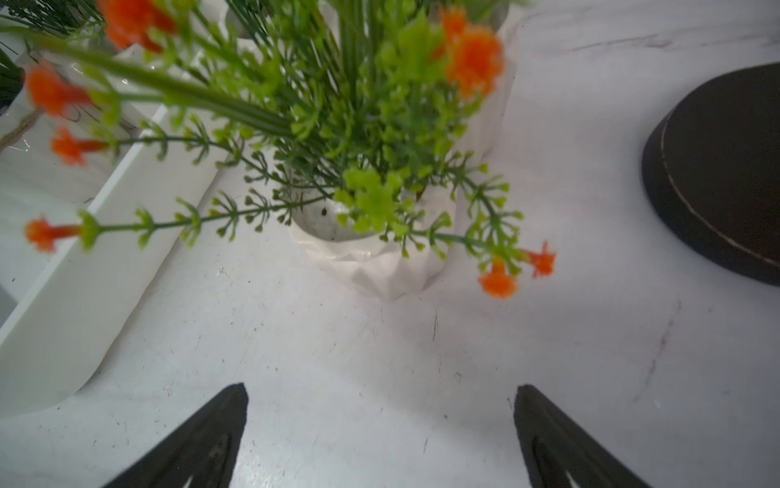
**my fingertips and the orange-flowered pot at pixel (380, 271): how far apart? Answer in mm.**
approximately 47 mm

